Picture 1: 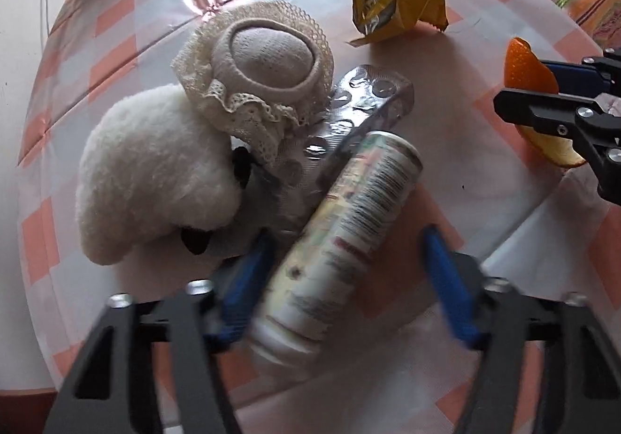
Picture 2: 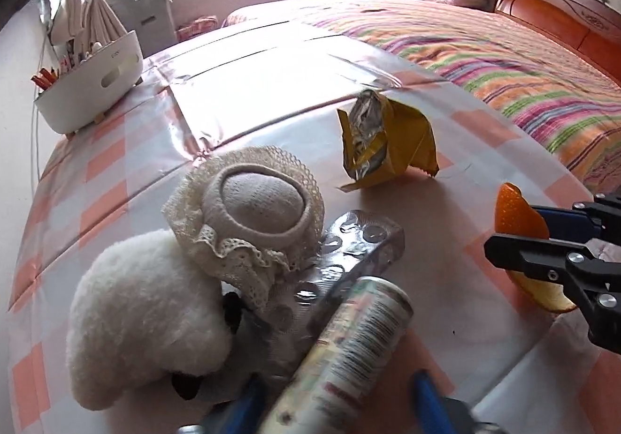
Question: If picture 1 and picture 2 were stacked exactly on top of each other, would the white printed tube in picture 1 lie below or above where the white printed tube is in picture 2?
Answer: above

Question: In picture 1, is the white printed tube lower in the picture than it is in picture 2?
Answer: no

